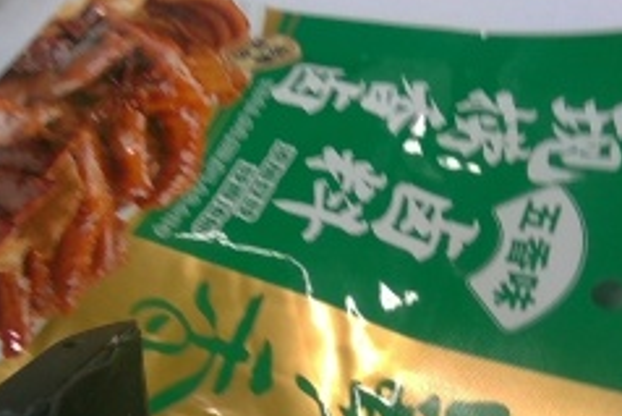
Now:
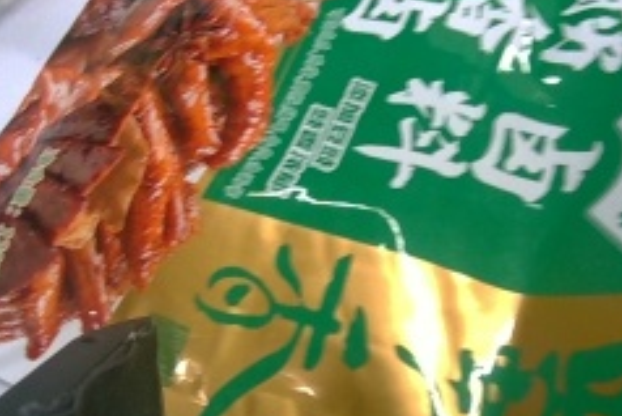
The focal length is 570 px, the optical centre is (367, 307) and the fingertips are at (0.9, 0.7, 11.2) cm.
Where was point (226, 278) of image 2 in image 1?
[147, 308]
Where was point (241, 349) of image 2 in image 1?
[158, 373]
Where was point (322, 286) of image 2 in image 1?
[235, 321]
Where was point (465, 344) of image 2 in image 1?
[356, 376]
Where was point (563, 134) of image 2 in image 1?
[449, 208]
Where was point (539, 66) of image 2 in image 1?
[434, 147]
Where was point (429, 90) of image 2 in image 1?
[341, 158]
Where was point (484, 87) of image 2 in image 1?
[386, 159]
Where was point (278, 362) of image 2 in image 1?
[190, 386]
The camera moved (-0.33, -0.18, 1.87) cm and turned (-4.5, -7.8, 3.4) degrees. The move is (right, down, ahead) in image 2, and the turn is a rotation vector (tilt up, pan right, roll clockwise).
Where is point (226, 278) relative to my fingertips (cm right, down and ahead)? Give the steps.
In image 1: (147, 308)
Lens distortion: small
Without the rotation = (147, 308) rotated by (4.5, 7.8, -3.4) degrees = (231, 274)
Parallax in x = 231 - 226 = 5 px, too small to triangulate
Depth by eye ≈ 13.0 cm
Right of the camera = (x - centre x) · depth / focal length = (226 - 367) · 13.0 / 570 = -3.2 cm
Down from the camera = (y - centre y) · depth / focal length = (278 - 307) · 13.0 / 570 = -0.7 cm
From the fingertips = (right, down, depth) - fingertips = (-3.2, -0.7, 13.0) - (0.9, 0.7, 11.2) = (-4.1, -1.4, 1.8) cm
Between the fingers? no
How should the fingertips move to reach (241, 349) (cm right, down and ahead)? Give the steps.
In image 1: (158, 373)
Lens distortion: small
Without the rotation = (158, 373) rotated by (4.5, 7.8, -3.4) degrees = (246, 336)
Parallax in y = 336 - 349 = -13 px
Pixels from centre = 336 - 307 = 29 px
Depth = (focal length · move down - pixels from centre · move ahead) / parallax = (570 · (-0.18) - 29 · 1.87) / (-13) = (-102.6 - 54.23) / (-13) = -156.83 / (-13) = 12.1 cm
Right of the camera = (x - centre x) · depth / focal length = (241 - 367) · 12.1 / 570 = -2.7 cm
Down from the camera = (y - centre y) · depth / focal length = (349 - 307) · 12.1 / 570 = 0.9 cm
From the fingertips = (right, down, depth) - fingertips = (-2.7, 0.9, 12.1) - (0.9, 0.7, 11.2) = (-3.6, 0.2, 0.9) cm
Between the fingers? maybe
